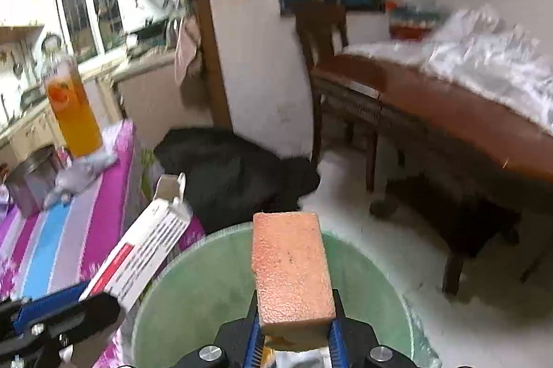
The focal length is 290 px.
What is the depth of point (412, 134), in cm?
49.5
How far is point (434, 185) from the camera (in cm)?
112.3
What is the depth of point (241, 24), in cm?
116.7
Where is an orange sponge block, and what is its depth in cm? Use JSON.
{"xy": [290, 265], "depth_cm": 11.0}
